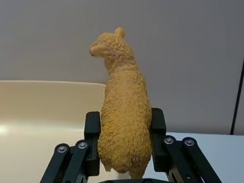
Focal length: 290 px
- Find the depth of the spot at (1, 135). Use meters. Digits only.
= 0.443
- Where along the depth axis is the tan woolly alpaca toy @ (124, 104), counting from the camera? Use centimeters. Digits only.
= 16.3
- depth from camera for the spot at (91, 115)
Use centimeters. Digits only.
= 17.0
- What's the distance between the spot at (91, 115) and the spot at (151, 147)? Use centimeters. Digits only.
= 3.9
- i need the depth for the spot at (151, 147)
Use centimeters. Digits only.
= 16.1
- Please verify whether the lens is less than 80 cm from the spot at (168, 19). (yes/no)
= yes
